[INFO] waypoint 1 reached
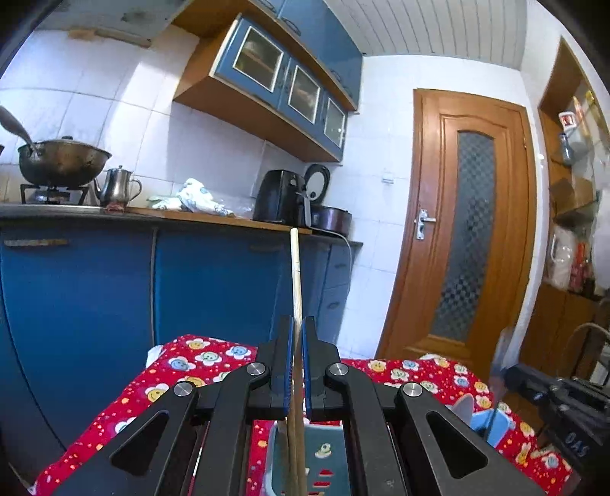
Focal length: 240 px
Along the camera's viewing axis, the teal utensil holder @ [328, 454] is 11.4cm out.
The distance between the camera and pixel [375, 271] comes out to 142.7cm.
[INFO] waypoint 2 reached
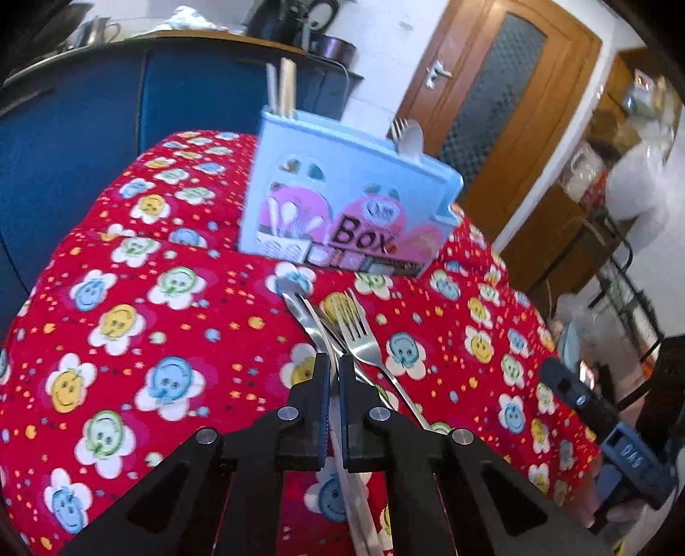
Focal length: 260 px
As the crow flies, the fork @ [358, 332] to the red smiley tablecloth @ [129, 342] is 15.6cm.
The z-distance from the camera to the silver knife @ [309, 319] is 17.8cm.
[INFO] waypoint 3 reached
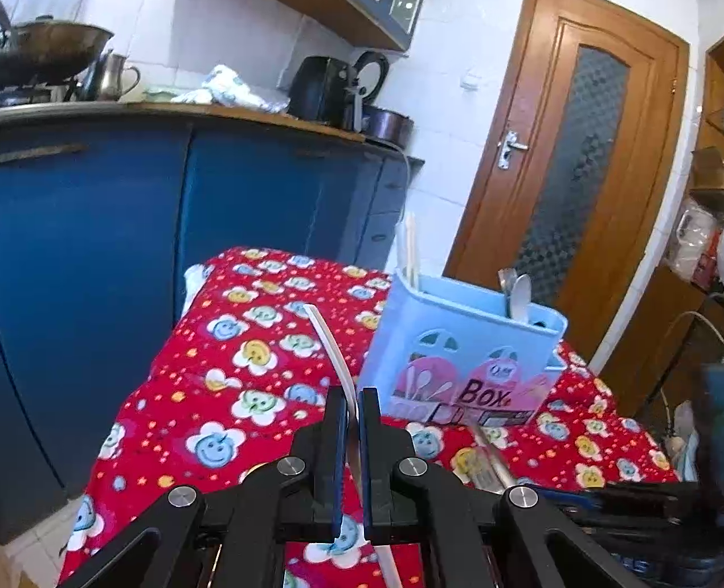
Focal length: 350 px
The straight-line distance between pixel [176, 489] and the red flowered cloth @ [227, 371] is 23.3cm.
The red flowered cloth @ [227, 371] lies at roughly 28.2cm from the camera.
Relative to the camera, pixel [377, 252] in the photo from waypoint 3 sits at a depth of 159.9cm.
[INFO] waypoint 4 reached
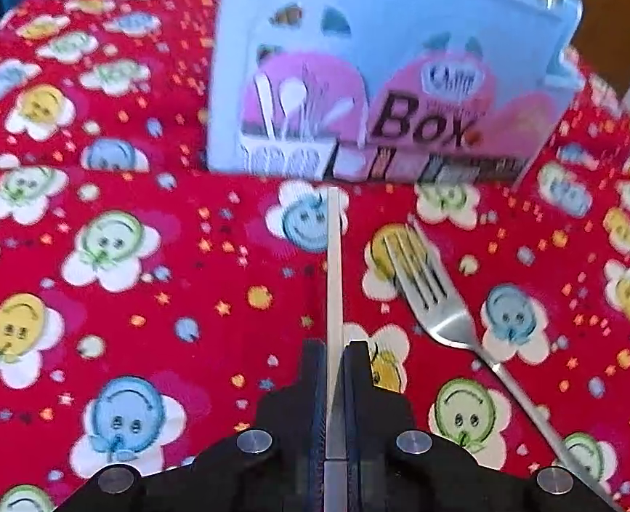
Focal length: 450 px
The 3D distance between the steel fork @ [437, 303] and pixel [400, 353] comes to 3.0cm.
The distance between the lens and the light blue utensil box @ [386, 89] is 17.5cm.
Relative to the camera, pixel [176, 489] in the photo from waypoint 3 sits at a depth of 6.2cm.
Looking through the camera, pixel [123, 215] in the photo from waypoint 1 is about 35.9cm away.
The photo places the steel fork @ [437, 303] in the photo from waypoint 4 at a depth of 18.1cm.
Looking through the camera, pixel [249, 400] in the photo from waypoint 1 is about 6.7cm away.
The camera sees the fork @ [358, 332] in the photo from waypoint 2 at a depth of 18.8cm.
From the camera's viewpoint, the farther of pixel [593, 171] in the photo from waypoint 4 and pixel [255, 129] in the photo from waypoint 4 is pixel [593, 171] in the photo from waypoint 4.
